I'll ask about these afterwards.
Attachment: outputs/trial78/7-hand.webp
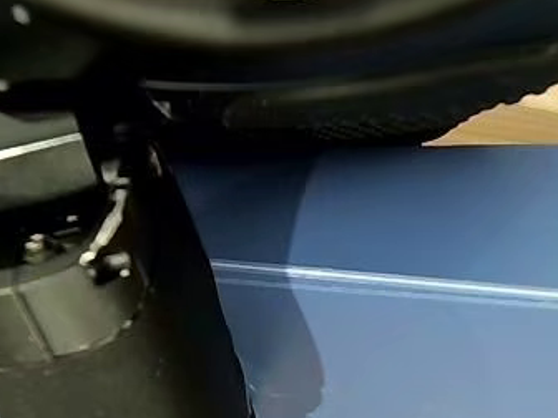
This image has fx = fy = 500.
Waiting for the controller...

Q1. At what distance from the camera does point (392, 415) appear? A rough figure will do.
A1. The distance between the lens and point (392, 415) is 11 cm.

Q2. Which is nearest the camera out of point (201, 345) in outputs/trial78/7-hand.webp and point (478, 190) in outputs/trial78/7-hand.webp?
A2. Between point (201, 345) in outputs/trial78/7-hand.webp and point (478, 190) in outputs/trial78/7-hand.webp, the lens is nearest to point (201, 345) in outputs/trial78/7-hand.webp.

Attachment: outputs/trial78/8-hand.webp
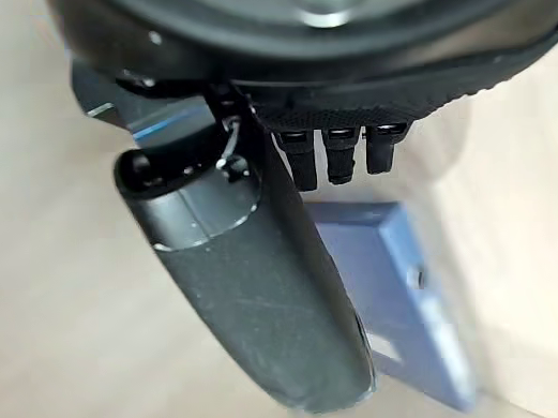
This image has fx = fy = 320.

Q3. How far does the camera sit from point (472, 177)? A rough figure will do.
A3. The distance from the camera to point (472, 177) comes out to 20 cm.

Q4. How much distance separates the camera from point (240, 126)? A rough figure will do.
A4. Point (240, 126) sits 6 cm from the camera.

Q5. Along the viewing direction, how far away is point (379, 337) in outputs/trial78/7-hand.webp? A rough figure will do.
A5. Along the camera's viewing axis, point (379, 337) in outputs/trial78/7-hand.webp is 9 cm out.

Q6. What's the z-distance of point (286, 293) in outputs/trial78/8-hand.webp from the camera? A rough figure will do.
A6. Along the camera's viewing axis, point (286, 293) in outputs/trial78/8-hand.webp is 7 cm out.

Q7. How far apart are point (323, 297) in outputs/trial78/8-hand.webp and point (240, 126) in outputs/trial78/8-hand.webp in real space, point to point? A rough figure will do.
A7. The direct distance between point (323, 297) in outputs/trial78/8-hand.webp and point (240, 126) in outputs/trial78/8-hand.webp works out to 4 cm.

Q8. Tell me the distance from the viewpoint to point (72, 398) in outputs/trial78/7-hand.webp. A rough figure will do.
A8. The z-distance from the camera to point (72, 398) in outputs/trial78/7-hand.webp is 6 cm.

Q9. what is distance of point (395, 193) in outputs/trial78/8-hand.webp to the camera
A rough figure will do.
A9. The distance between the lens and point (395, 193) in outputs/trial78/8-hand.webp is 25 cm.

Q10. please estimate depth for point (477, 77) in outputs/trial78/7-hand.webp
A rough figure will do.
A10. Looking through the camera, point (477, 77) in outputs/trial78/7-hand.webp is about 6 cm away.

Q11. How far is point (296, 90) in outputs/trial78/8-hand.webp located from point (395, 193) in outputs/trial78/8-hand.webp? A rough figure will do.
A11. Point (395, 193) in outputs/trial78/8-hand.webp lies at a distance from point (296, 90) in outputs/trial78/8-hand.webp of about 21 cm.

